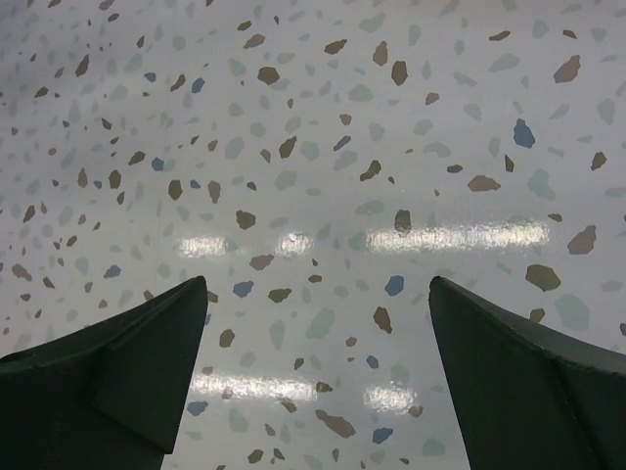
From the viewpoint of this photo, pixel (x=516, y=161) is 10 inches away.
Pixel (x=333, y=227) has a depth from the camera of 12 inches.
Measured point to point, pixel (x=280, y=453) and pixel (x=516, y=161) are 11 inches apart.
From where the picture was taken, pixel (x=411, y=109) is about 11 inches away.
Comparing pixel (x=274, y=343) and pixel (x=175, y=90), the smaller distance from the camera belongs to pixel (x=274, y=343).
